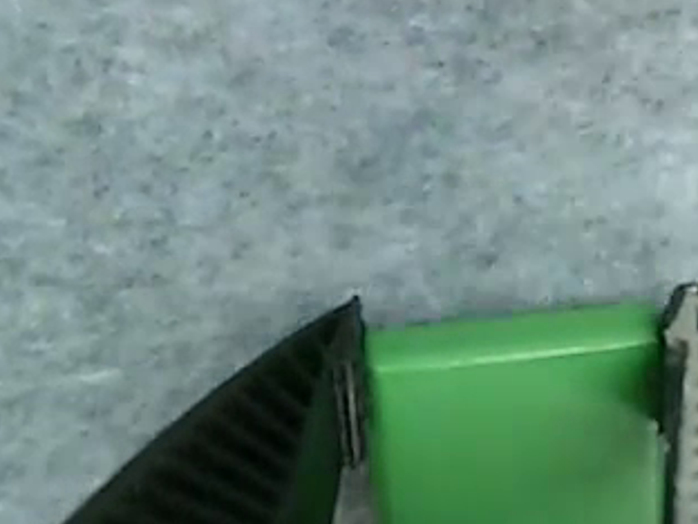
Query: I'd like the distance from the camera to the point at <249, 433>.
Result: In camera coordinates, the point at <249, 433> has a depth of 10.8 cm.
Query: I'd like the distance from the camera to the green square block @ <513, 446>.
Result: In camera coordinates, the green square block @ <513, 446> has a depth of 12.7 cm.
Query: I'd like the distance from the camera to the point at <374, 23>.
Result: In camera coordinates, the point at <374, 23> has a depth of 11.2 cm.
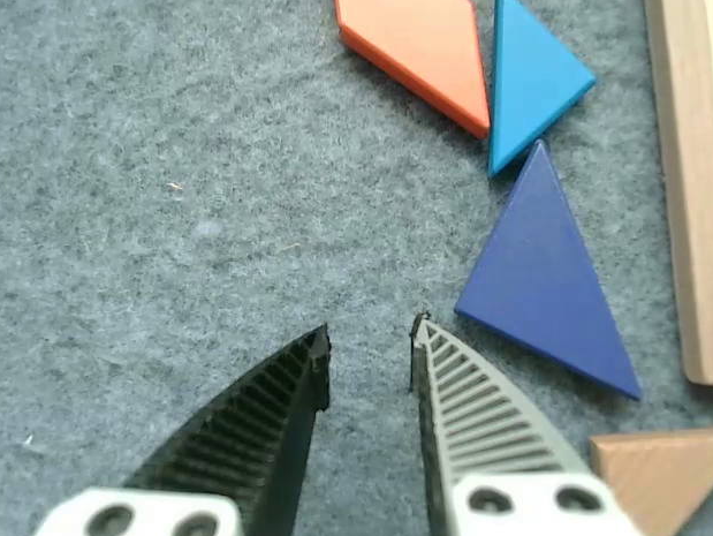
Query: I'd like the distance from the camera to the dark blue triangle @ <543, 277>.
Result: In camera coordinates, the dark blue triangle @ <543, 277> has a depth of 12.4 cm.
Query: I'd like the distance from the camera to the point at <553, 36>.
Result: In camera coordinates, the point at <553, 36> has a depth of 12.9 cm.
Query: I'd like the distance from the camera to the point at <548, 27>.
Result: In camera coordinates, the point at <548, 27> has a depth of 14.0 cm.
